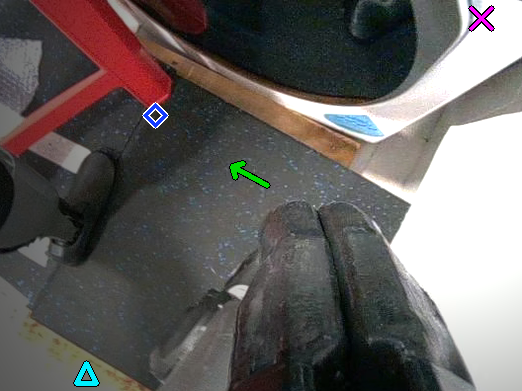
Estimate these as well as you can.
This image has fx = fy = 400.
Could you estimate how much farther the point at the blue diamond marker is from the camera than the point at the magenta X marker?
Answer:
The point at the blue diamond marker is 15.1 inches farther back.
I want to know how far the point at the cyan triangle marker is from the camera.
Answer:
I'd say 27.5 inches.
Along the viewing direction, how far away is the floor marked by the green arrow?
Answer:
Close to 26.3 inches.
